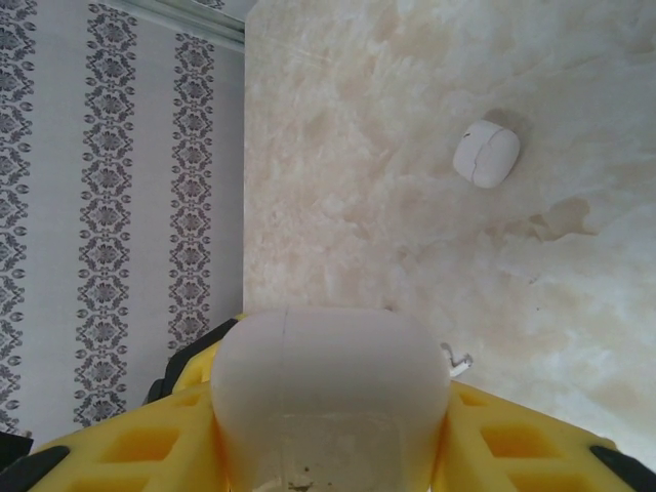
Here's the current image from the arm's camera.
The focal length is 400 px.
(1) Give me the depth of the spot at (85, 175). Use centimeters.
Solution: About 61.4 centimeters from the camera.
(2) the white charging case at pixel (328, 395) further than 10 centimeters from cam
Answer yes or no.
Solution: No.
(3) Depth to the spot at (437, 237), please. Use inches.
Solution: It's about 14.1 inches away.
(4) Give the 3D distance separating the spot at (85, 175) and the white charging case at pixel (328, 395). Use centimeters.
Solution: ~67.4 centimeters
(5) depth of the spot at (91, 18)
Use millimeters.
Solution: About 628 millimeters from the camera.
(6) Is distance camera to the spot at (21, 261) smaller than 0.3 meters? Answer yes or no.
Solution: No.
